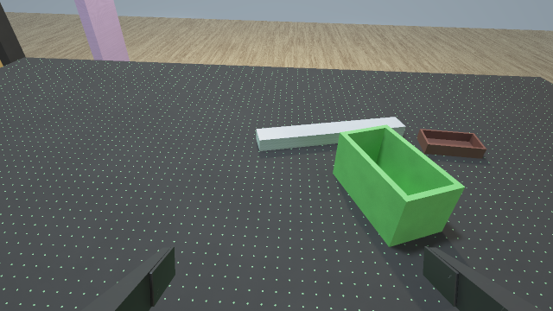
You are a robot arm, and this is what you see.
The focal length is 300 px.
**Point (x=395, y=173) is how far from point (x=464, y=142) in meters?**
0.148 metres

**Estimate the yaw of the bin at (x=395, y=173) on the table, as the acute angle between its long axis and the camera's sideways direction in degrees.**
71 deg

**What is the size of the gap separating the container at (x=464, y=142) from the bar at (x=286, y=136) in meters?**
0.018 metres

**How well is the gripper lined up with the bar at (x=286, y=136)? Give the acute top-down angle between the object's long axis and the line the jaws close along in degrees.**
12 deg

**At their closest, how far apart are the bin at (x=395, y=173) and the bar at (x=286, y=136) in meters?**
0.050 metres

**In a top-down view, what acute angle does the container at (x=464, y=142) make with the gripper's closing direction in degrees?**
7 deg

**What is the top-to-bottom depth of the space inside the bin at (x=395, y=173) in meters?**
0.048 metres

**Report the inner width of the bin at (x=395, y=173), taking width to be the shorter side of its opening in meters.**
0.045 metres

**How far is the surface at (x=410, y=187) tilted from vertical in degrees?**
0 deg

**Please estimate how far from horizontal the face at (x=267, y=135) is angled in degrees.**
1 deg

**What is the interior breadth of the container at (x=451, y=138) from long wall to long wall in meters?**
0.032 metres

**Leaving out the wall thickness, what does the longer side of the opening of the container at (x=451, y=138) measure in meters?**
0.062 metres

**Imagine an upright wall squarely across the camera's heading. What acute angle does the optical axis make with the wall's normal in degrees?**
36 deg

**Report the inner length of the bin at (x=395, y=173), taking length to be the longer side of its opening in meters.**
0.092 metres

